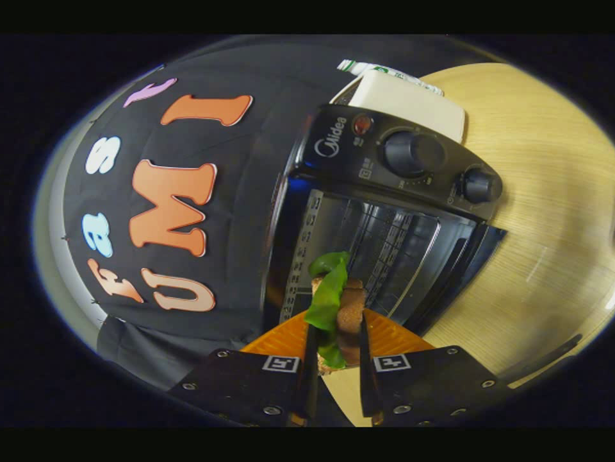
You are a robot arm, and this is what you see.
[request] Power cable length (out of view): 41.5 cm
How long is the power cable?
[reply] The power cable is 41.5 cm long.
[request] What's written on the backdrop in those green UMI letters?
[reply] The UMI letters are orange, not green.
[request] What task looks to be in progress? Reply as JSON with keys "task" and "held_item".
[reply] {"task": "handling a food-like item in front of a toaster oven", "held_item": "brown food-like item with a green leafy piece"}
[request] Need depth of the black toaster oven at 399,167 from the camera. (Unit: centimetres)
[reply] roughly 11.3 cm
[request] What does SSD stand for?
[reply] Solid-state drive
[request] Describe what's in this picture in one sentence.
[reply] A gripper with orange fingers holds a brown and green food-like item in front of a black Midea toaster oven on a light wood surface, with colourful letters on a black backdrop beside it.
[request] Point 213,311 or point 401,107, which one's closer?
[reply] point 401,107
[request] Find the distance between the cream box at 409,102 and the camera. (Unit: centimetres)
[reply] roughly 16.8 cm
